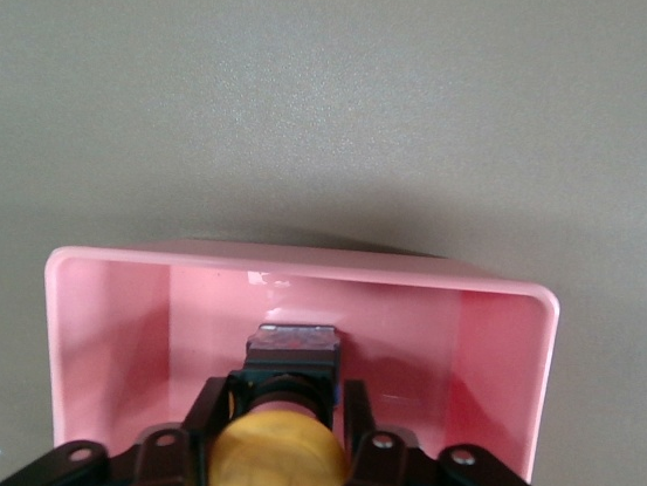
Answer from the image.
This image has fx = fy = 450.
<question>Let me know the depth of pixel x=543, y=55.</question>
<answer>The depth is 17.9 centimetres.</answer>
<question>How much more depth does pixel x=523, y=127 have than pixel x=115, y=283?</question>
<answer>by 2.6 centimetres</answer>
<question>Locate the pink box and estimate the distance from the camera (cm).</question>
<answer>x=491, y=346, 16.7 centimetres</answer>
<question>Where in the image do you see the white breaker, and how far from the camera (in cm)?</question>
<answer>I don't see the white breaker anywhere in the frame.</answer>
